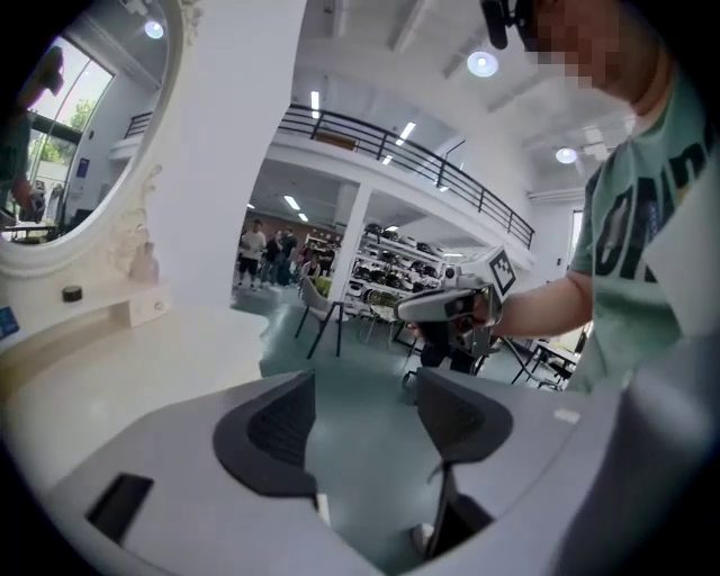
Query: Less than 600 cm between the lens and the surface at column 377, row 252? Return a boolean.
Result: true
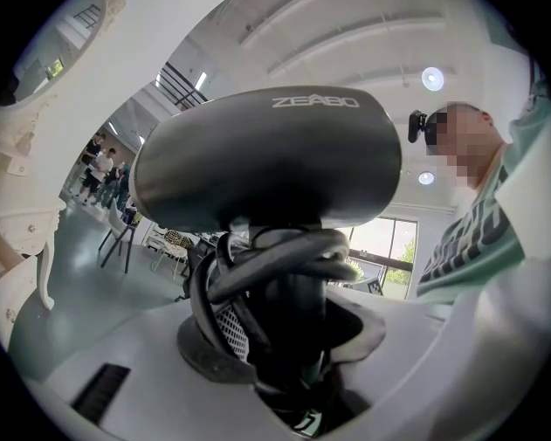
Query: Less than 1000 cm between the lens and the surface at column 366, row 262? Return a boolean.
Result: true
